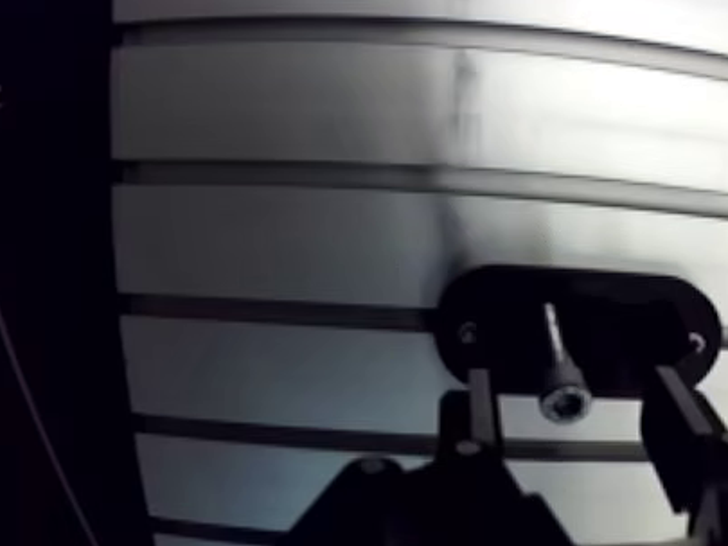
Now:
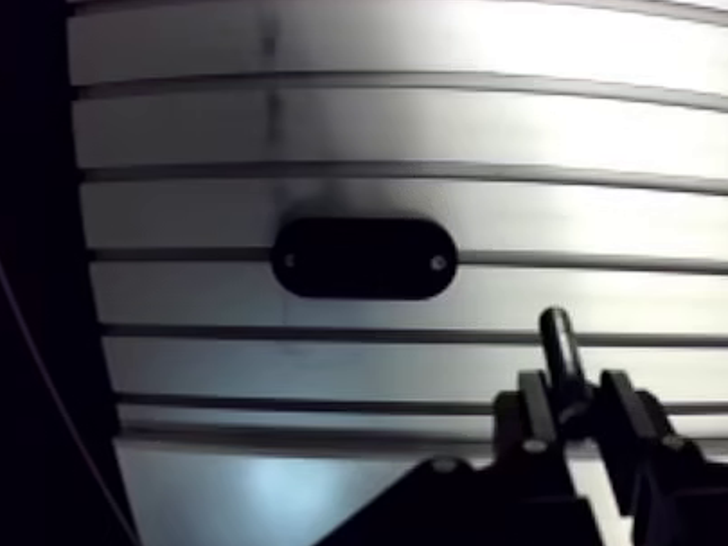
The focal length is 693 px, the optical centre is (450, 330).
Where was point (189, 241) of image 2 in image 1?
[293, 292]
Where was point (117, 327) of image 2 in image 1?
[162, 421]
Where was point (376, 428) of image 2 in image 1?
out of view
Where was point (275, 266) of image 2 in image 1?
[440, 340]
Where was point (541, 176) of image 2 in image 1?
out of view
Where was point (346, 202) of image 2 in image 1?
[559, 243]
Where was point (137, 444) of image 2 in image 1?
out of view
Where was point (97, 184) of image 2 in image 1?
[143, 186]
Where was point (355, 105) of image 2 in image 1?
[585, 86]
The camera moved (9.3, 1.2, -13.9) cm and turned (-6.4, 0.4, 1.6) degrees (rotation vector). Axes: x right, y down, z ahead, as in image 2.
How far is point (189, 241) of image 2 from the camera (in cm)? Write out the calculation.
Match in image 1: (293, 292)
Lens distortion: too large to triangulate
Depth: about 37.8 cm
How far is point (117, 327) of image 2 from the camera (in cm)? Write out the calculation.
Match in image 1: (162, 421)
Lens distortion: too large to triangulate
Depth: about 40.4 cm
